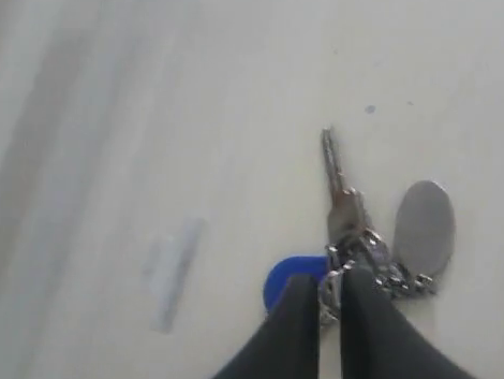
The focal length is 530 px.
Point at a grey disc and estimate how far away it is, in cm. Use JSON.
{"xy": [424, 228], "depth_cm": 21.4}
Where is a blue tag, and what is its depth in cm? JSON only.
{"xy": [312, 265], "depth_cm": 22.8}
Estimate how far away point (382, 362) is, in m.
0.078
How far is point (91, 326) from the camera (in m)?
0.269
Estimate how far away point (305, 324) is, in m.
0.092
